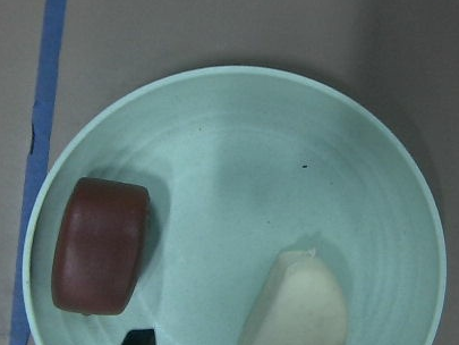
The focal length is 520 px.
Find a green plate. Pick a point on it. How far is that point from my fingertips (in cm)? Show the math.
Where the fingertips would meet: at (313, 340), depth ≈ 16.0 cm
Green plate: at (258, 161), depth ≈ 26.5 cm
Ahead = object depth - fingertip depth = 26.5 - 16.0 = 10.5 cm
Right of the fingertips ≈ -2.0 cm
Down from the fingertips ≈ -5.2 cm
Total distance = √(ahead² + right² + down²) = √(10.5² + (-2.0)² + (-5.2)²) = 11.9 cm
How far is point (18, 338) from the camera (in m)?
0.271
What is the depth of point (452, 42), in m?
0.267
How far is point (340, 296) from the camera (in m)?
0.244
